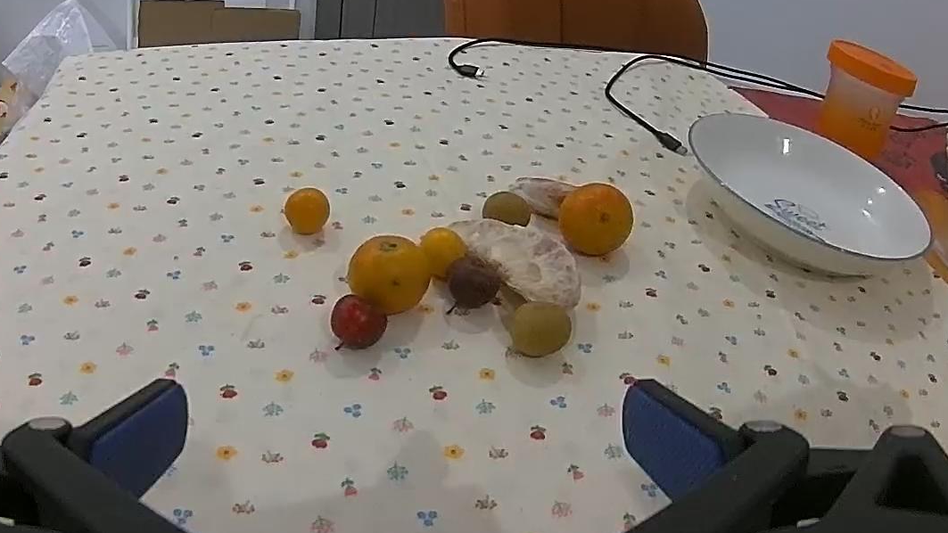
<question>Placing cropped thumbnails of the small orange fruit at (596, 214) and the red fruit at (358, 323) side by side in their original left-to-right order, which would be at the left end, the red fruit at (358, 323) or the small orange fruit at (596, 214)?
A) the red fruit
B) the small orange fruit</question>
<answer>A) the red fruit</answer>
<question>To bring the red fruit at (358, 323) toward the small orange fruit at (596, 214), should the gripper drag it leftward in the image?
A) yes
B) no</question>
<answer>B) no</answer>
